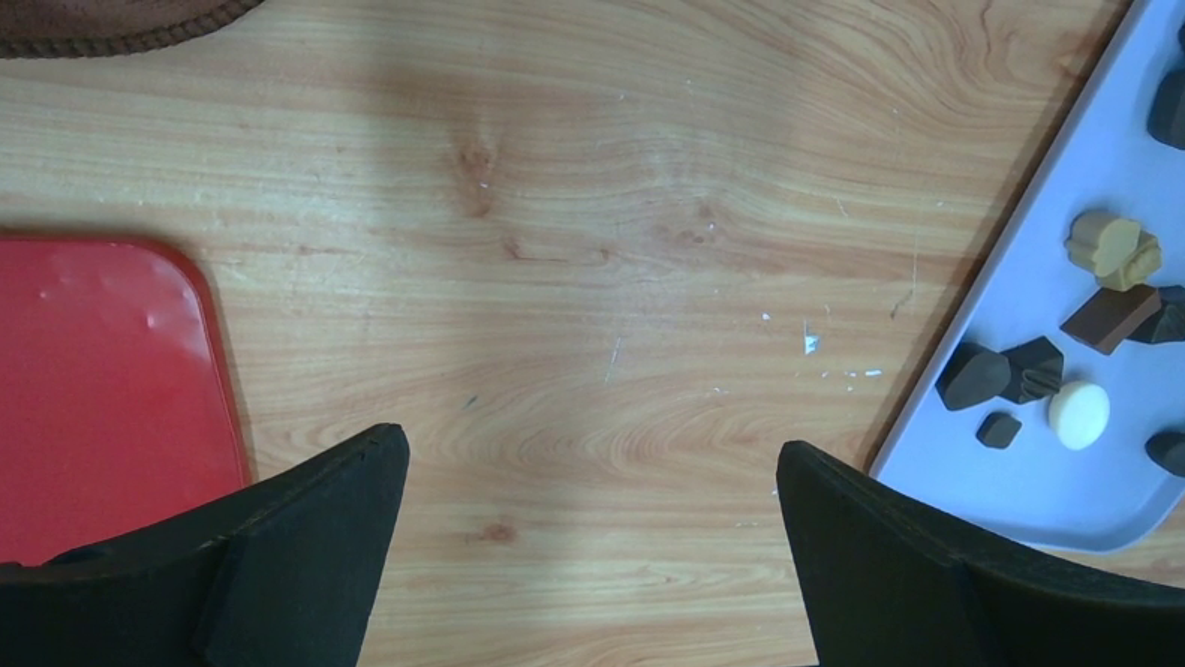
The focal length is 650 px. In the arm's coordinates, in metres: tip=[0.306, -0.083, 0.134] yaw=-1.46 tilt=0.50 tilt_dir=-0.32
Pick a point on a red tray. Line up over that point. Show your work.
Red tray: pixel (93, 441)
Spot straight below the gripper: (526, 286)
Error right in the image ≈ -0.172 m
Error up in the image ≈ -0.054 m
Image right, in the arm's axes = (cos(yaw), sin(yaw)) = (cos(-1.46), sin(-1.46)) = (0.111, -0.994)
Image up, in the arm's axes = (-sin(yaw), cos(yaw)) = (0.994, 0.111)
Move = error right * image right + error up * image up = -0.172 * (0.111, -0.994) + (-0.054) * (0.994, 0.111) = (-0.073, 0.165) m
New position = tip + move = (0.306, -0.083) + (-0.073, 0.165) = (0.233, 0.082) m
Distance to move = sqrt((-0.073)^2 + 0.165^2) = 0.180 m
Lined up already (within 0.02 m)? 0.180 >= 0.02, so no
